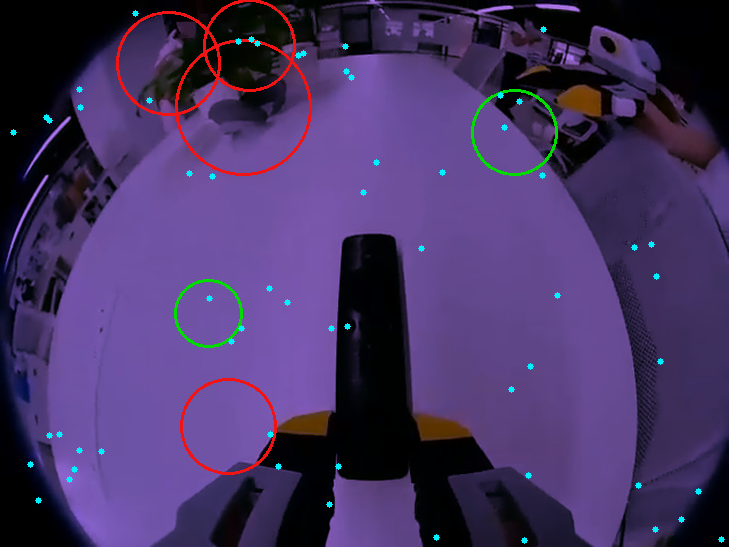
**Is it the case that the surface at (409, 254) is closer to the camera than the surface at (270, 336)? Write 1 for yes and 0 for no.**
0

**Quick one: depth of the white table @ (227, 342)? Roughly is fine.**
around 6 inches

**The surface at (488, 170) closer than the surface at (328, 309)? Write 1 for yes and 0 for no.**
0

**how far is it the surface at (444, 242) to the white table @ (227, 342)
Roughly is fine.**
around 7 inches

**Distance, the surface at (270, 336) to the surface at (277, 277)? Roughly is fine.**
around 2 inches

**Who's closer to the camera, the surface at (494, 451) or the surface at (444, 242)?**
the surface at (494, 451)

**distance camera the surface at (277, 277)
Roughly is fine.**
around 7 inches

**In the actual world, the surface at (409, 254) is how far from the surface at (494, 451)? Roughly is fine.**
around 6 inches

